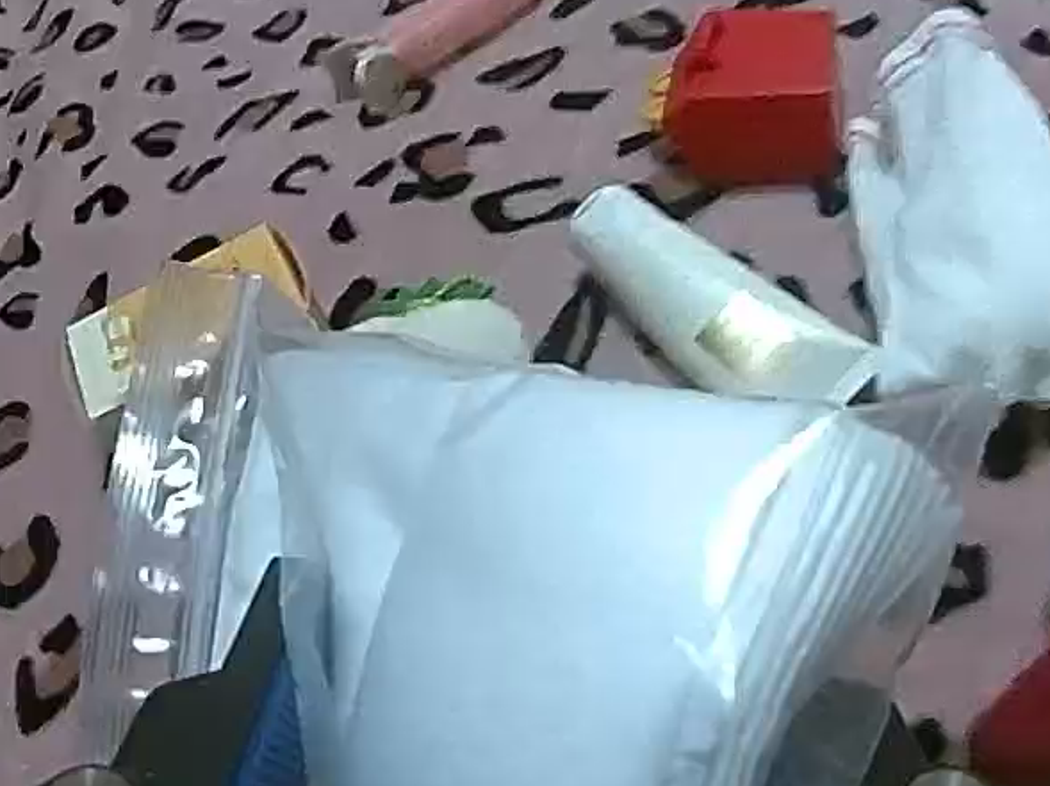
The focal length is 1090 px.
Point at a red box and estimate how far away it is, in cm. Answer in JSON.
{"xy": [758, 97], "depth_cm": 34.0}
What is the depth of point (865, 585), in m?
0.084
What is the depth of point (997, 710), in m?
0.226
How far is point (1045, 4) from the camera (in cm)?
38.8
